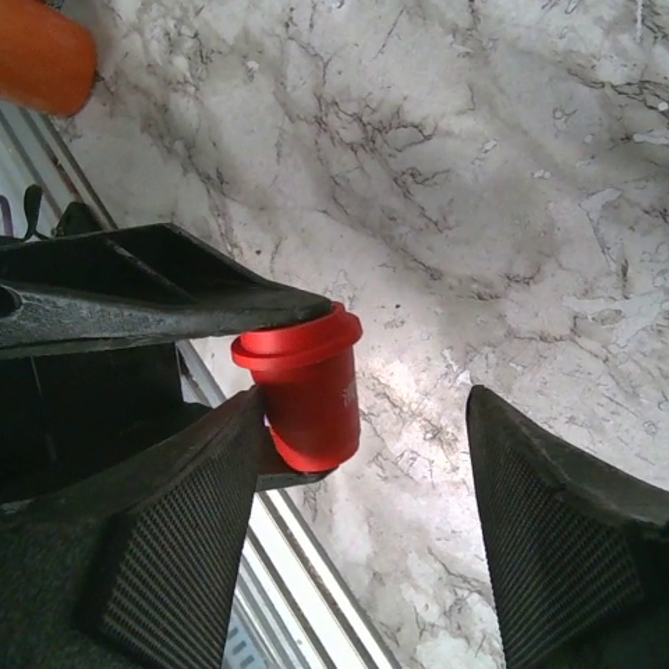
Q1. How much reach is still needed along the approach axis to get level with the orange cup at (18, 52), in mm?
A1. ~351 mm.

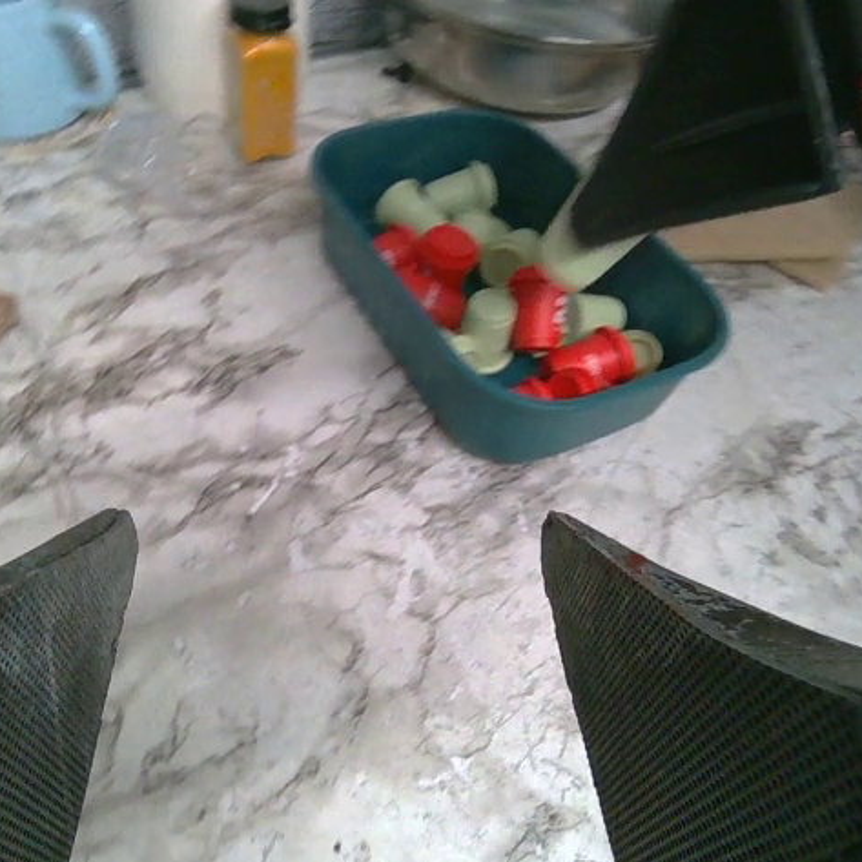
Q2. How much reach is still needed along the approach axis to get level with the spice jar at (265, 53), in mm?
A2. ~407 mm.

